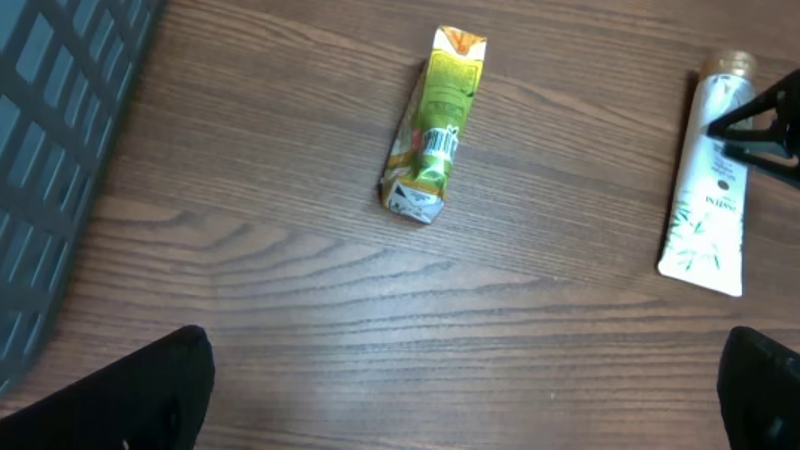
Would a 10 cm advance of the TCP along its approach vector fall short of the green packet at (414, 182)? yes
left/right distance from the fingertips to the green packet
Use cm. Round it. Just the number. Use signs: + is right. -3
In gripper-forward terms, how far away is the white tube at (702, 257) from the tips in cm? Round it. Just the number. 25
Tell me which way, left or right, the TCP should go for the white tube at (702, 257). right
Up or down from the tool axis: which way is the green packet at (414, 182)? down
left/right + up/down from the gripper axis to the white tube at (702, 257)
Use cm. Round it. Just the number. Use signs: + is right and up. 20, -15
